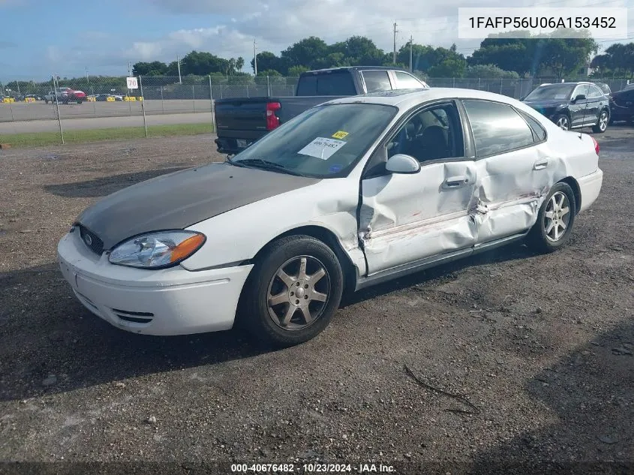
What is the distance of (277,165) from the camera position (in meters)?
4.27

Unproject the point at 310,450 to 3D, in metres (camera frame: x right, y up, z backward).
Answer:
(-0.03, -1.01, -2.66)

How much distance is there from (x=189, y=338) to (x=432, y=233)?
1.97m

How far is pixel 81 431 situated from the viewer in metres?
2.81

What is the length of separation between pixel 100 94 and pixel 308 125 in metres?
37.5

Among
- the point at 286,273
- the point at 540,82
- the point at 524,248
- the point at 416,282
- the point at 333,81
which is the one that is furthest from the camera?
the point at 540,82

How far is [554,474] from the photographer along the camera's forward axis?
248cm

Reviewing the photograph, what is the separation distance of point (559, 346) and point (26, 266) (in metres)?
4.67

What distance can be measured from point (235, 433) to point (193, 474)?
34 cm

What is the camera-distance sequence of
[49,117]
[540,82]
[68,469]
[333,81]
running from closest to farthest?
[68,469]
[333,81]
[49,117]
[540,82]

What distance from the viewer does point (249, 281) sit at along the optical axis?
3.42 m

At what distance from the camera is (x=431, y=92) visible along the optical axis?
4.64 m

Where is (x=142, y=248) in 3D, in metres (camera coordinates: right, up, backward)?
(-1.03, -0.07, -3.30)

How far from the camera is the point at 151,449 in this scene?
105 inches

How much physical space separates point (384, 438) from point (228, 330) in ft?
5.11

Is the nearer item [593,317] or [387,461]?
[387,461]

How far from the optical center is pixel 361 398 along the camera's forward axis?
3.09 meters

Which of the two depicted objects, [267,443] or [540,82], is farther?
[540,82]

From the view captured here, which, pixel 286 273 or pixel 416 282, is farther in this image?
pixel 416 282

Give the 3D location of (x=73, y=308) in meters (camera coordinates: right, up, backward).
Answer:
(-1.87, -0.54, -4.30)

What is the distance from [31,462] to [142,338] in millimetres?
1303

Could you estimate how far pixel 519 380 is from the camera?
326 centimetres

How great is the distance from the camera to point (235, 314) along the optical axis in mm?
3473
